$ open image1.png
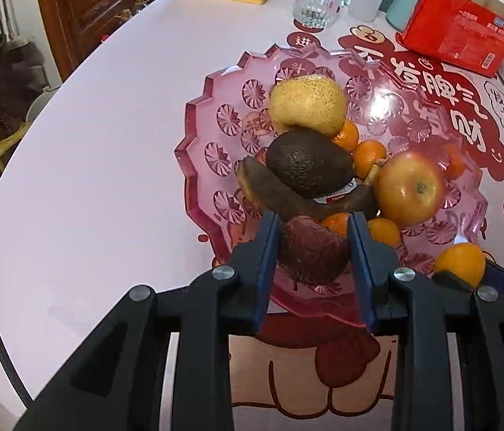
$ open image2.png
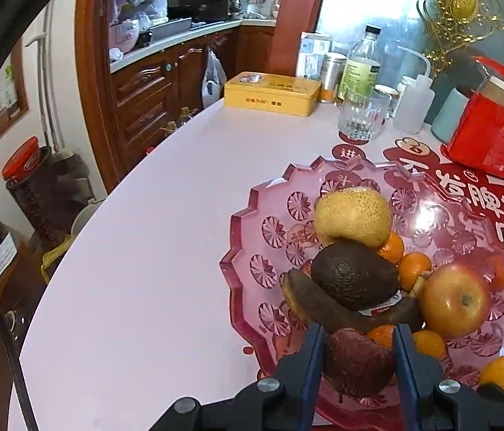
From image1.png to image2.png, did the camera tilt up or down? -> up
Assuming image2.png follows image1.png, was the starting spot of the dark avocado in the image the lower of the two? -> no
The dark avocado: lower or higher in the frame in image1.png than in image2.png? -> higher
